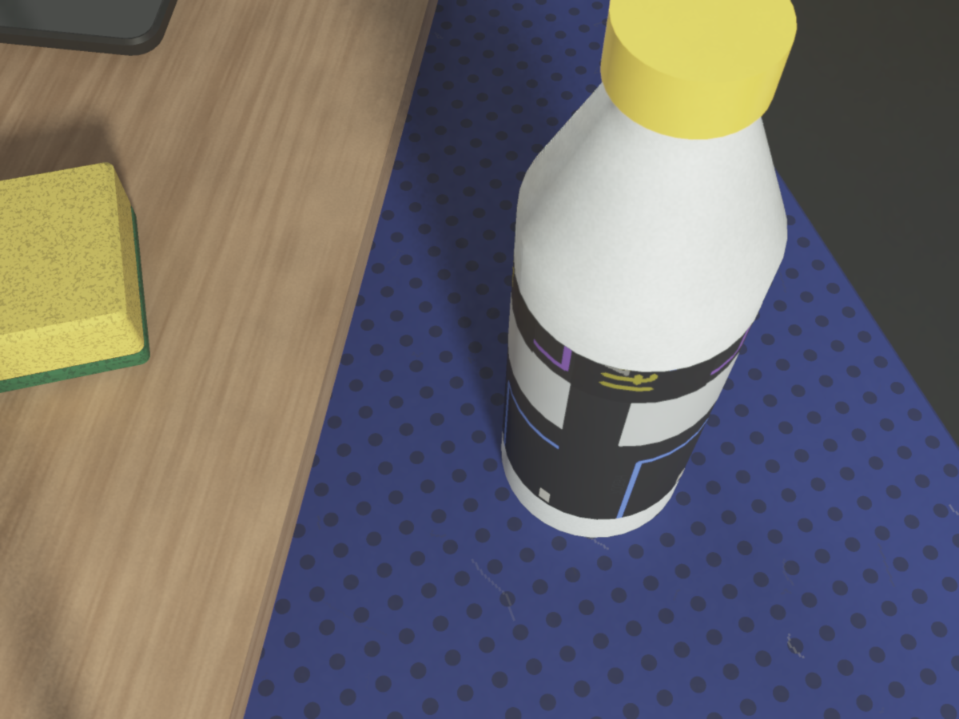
Is the separation between point (948, 604) and the camera under 5 in? Write 1 for yes and 0 for no. 0
Is the separation between the bottle at (642, 260) and the camera under 5 in? Write 1 for yes and 0 for no. 0
Is the separation between point (291, 176) and the camera under 30 in? Write 1 for yes and 0 for no. 1
Is the separation between point (145, 297) and the camera under 20 in? Write 1 for yes and 0 for no. 1
Is the separation between point (371, 426) and the camera under 8 in? Write 1 for yes and 0 for no. 0
Is the separation between point (455, 490) and the camera under 30 in? Write 1 for yes and 0 for no. 1
